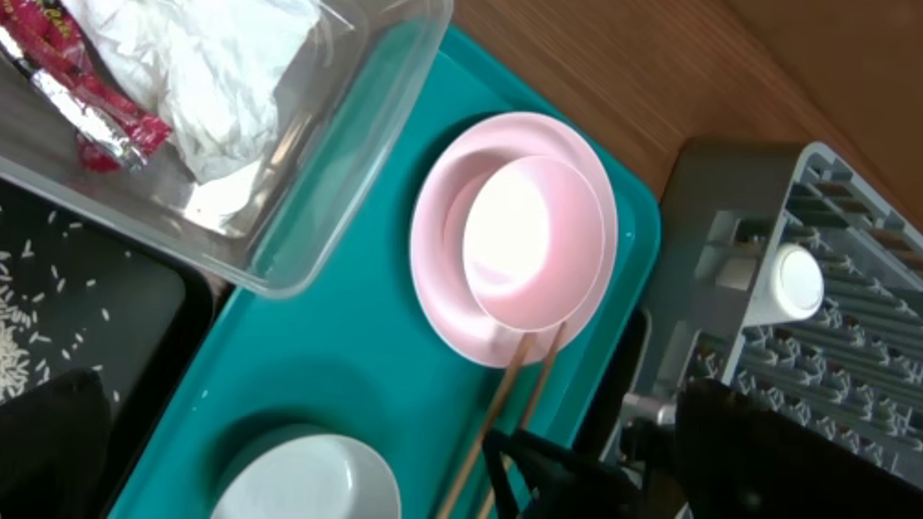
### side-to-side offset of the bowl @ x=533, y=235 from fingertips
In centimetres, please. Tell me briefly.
About 10.6 cm to the right.

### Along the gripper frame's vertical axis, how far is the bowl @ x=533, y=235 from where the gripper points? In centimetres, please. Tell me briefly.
Go 16.1 cm down.

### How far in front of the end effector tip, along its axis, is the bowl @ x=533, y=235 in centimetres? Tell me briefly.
About 32.7 cm, forward only.

